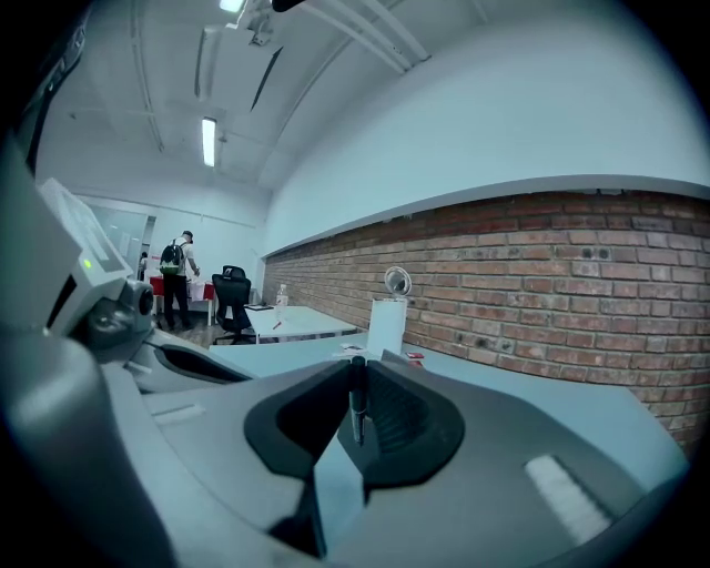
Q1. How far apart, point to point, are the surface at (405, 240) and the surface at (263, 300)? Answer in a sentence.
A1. The vector from the surface at (405, 240) to the surface at (263, 300) has a length of 3.28 m.

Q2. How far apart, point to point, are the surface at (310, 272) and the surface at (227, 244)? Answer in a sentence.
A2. The vector from the surface at (310, 272) to the surface at (227, 244) has a length of 2.63 m.

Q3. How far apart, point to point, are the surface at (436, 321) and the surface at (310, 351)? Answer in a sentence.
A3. The vector from the surface at (436, 321) to the surface at (310, 351) has a length of 0.53 m.

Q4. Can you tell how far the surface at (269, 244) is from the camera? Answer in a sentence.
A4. The z-distance from the camera to the surface at (269, 244) is 2.76 m.

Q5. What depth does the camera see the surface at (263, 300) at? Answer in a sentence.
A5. The camera is separated from the surface at (263, 300) by 3.21 m.

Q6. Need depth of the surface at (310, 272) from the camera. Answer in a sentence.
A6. From the lens, the surface at (310, 272) is about 1.64 m away.

